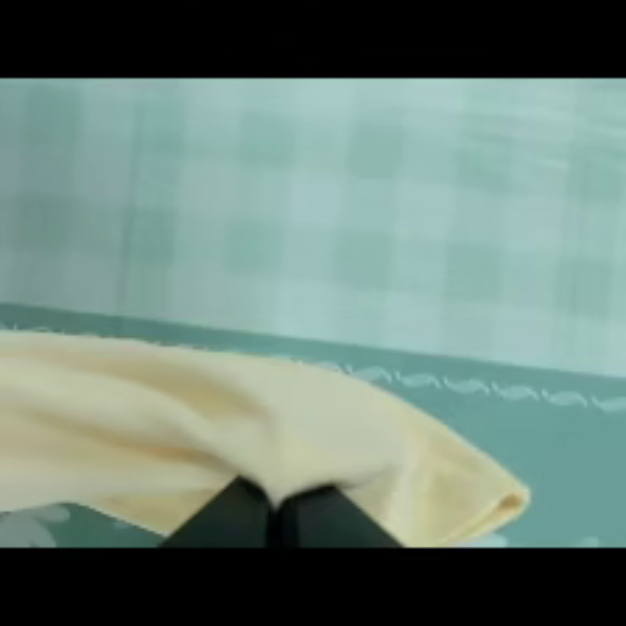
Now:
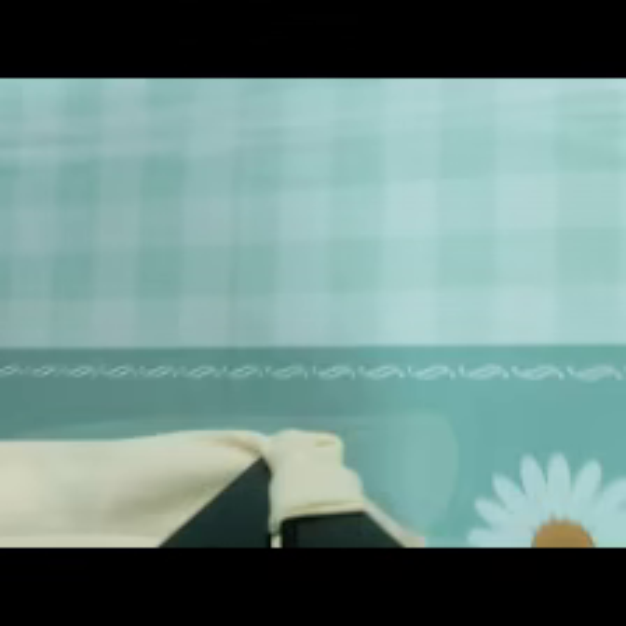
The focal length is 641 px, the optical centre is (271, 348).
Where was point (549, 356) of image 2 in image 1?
[429, 364]
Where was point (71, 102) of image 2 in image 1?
out of view
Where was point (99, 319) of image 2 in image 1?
out of view
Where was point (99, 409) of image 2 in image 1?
out of view
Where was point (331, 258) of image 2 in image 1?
[234, 237]
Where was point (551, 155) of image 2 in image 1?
[459, 169]
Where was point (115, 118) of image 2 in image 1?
out of view
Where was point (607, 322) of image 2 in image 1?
[484, 339]
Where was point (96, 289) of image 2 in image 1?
out of view
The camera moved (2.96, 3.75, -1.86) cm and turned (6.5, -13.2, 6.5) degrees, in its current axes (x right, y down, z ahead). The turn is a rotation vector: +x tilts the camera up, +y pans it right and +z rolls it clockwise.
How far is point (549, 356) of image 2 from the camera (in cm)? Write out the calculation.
Same point in image 1: (429, 364)
Lens distortion: small
Corrected for the turn = (429, 364) rotated by (-6.5, 13.2, -6.5) degrees = (605, 413)
Parallax in y = 413 − 356 = 57 px
Pixels from centre = 413 − 348 = 65 px
Depth = (focal length × move down − pixels from centre × move ahead) / parallax = (641 × 3.75 − 65 × (-1.86)) / 57 = (2403.75 − (-120.9)) / 57 = 2524.65 / 57 = 44.3 cm
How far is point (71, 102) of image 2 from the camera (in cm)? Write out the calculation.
Same point in image 1: out of view, so can't triangulate
Depth ≈ 55.4 cm
